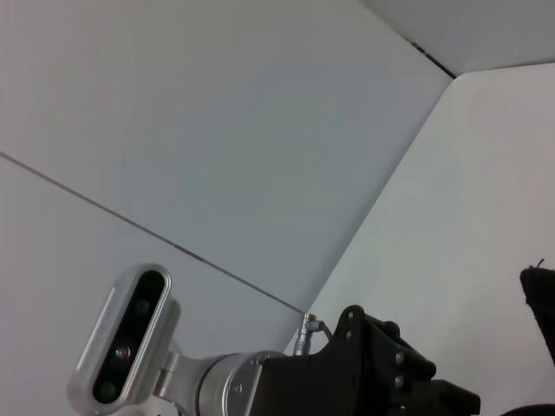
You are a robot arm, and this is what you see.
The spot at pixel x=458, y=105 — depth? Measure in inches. 27.3 in from the camera.
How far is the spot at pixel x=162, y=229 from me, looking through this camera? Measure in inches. Estimated at 26.9 in.
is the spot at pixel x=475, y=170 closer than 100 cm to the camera Yes
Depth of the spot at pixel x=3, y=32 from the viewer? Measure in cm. The spot at pixel x=3, y=32 sits about 59.2 cm away.
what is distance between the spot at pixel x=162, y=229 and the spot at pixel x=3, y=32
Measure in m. They're about 0.288 m apart.
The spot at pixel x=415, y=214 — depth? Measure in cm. It's 64.2 cm away.
